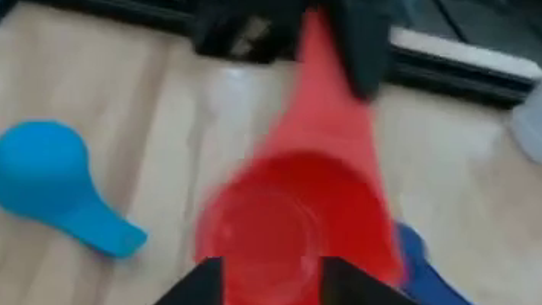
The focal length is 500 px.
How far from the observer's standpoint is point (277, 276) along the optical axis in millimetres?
182

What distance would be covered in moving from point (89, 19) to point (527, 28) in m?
3.743

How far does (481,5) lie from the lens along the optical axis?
3.799 m

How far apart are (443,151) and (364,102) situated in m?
0.375

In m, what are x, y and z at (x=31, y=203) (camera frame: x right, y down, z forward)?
(-0.165, 0.035, 0.323)

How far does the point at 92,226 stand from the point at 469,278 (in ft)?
0.978

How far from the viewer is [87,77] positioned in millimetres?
474

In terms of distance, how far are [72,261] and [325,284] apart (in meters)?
0.259

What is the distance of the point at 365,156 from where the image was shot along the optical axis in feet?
0.629

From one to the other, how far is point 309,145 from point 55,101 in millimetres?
328

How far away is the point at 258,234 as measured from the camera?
18.2cm

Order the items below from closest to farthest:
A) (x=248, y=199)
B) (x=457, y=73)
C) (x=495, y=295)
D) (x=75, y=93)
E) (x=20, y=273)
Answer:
(x=248, y=199)
(x=20, y=273)
(x=495, y=295)
(x=75, y=93)
(x=457, y=73)

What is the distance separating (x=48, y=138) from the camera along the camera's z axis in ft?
1.104

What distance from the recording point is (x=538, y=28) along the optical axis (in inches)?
145.98

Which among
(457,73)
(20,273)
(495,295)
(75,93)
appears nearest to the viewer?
(20,273)

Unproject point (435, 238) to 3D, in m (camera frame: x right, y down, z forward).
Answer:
(0.140, 0.075, 0.435)

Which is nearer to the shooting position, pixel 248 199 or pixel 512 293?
pixel 248 199

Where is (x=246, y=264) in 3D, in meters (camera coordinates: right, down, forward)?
(-0.009, 0.041, 0.178)

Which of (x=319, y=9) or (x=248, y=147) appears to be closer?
(x=319, y=9)

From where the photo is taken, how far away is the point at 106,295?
0.300 metres

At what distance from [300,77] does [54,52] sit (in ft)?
1.256

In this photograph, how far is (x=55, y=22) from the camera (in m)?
0.533

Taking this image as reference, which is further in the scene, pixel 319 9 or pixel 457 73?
pixel 457 73
